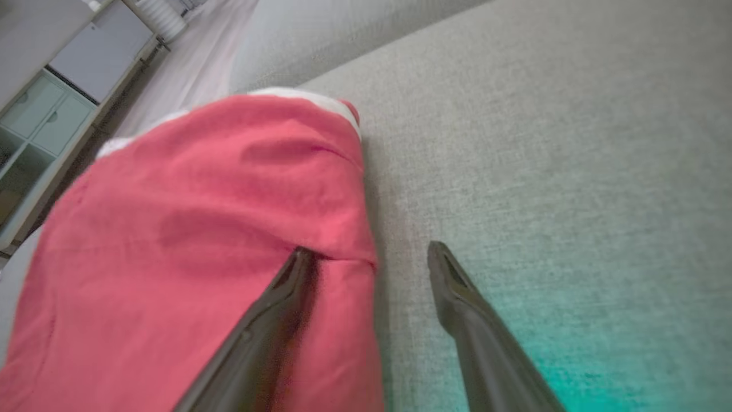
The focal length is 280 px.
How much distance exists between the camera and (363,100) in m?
0.175

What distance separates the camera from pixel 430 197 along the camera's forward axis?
116mm

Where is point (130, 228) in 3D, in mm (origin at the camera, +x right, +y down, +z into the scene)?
(-93, 0, 109)

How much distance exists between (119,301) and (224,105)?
0.087 m

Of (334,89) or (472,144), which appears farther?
(334,89)

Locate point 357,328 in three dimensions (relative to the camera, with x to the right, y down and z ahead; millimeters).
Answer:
(-3, 30, 84)

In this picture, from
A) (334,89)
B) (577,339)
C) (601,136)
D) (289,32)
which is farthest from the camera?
(289,32)

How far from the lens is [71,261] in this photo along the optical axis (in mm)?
116

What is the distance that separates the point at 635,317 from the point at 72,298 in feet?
0.636

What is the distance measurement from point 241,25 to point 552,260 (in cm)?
228.3

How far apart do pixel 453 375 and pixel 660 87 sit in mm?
131

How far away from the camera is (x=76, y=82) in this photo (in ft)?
5.331

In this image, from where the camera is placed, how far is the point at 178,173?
0.367ft

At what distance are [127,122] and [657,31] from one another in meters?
2.518

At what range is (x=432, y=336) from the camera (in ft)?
0.299

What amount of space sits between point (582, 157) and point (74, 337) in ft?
0.669

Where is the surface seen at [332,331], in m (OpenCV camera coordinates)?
(-0.010, 0.030, 0.082)

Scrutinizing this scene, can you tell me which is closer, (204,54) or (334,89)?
(334,89)

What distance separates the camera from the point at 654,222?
8.2 centimetres

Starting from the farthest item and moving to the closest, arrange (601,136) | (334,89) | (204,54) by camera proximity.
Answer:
(204,54) → (334,89) → (601,136)

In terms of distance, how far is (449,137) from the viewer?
0.423 ft

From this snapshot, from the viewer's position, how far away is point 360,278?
92 mm

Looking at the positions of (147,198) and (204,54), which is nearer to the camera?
(147,198)
